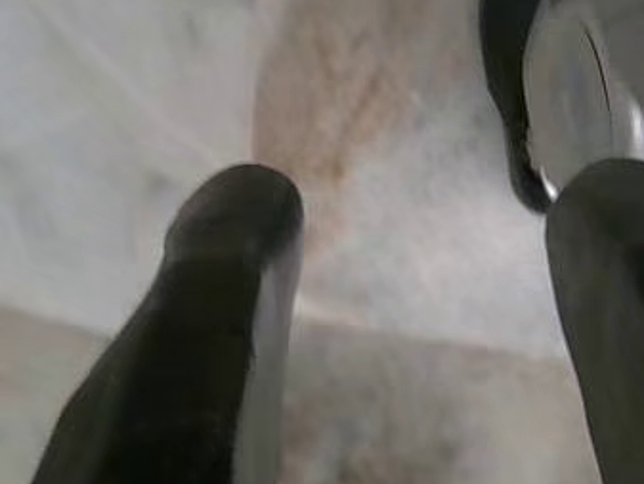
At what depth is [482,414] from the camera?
66.0 cm

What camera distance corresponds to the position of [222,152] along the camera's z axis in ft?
2.024

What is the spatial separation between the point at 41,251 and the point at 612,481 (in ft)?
2.093

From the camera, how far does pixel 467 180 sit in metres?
0.595

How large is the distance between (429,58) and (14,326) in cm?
43.1

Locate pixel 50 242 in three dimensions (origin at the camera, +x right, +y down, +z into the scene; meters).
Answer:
(-0.230, -0.001, 0.666)

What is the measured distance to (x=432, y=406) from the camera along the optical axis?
66.4 centimetres

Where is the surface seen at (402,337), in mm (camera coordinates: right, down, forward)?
(68, 79, 646)

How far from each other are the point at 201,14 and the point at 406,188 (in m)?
0.208

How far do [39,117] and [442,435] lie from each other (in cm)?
43.0

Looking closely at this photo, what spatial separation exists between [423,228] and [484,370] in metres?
0.134

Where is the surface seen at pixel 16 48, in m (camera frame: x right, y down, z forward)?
(-0.243, -0.154, 0.612)

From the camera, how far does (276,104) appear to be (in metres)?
0.596

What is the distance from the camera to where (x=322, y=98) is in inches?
23.24

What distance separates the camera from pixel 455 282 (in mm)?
624

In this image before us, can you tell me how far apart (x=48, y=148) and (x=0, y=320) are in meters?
0.168

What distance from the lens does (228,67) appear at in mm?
593

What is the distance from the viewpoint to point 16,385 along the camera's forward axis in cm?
72.0
